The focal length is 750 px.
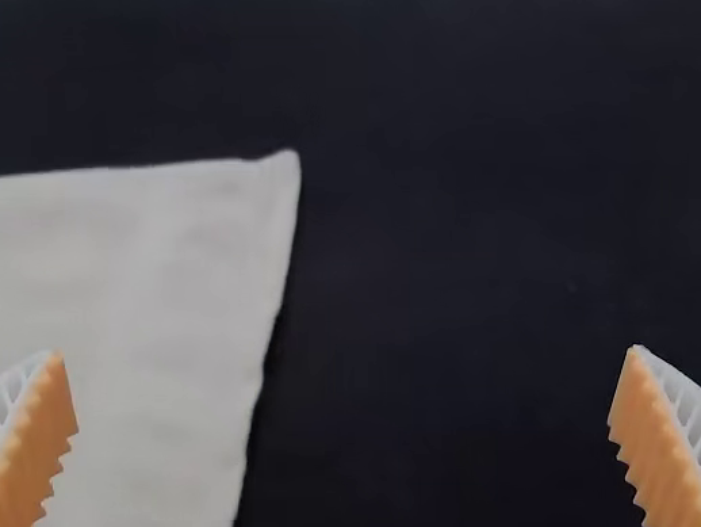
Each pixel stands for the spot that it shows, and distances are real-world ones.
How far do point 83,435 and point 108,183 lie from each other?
159 millimetres

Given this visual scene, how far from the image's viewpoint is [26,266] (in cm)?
38.2

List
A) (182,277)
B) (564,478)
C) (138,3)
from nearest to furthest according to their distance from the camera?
1. (564,478)
2. (182,277)
3. (138,3)

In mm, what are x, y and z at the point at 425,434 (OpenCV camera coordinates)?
(30, 69, 294)

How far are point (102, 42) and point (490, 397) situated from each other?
1.267ft

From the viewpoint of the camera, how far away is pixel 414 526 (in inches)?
10.67

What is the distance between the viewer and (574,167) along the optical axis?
0.362m

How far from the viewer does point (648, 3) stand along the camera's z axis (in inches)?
17.16

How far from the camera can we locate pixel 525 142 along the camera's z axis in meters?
0.377

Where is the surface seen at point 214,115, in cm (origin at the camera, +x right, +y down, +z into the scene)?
(-8.0, -8.7, 42.9)

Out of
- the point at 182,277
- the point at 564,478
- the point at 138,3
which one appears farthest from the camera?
the point at 138,3

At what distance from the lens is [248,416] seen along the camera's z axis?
1.012 feet

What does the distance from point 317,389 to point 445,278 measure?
0.077 meters

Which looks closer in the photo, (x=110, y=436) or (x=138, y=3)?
(x=110, y=436)

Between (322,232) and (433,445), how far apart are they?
12.4 cm

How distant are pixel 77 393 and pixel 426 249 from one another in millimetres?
178

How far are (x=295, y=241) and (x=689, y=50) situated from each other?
27.1cm

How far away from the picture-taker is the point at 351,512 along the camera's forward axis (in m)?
0.279

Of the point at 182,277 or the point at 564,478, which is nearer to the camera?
the point at 564,478

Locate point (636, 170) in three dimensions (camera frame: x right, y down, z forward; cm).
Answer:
(14.7, -4.7, 35.5)

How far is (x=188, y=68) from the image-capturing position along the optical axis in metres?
0.464

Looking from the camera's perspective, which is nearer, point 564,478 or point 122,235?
point 564,478

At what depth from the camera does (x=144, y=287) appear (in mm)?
360
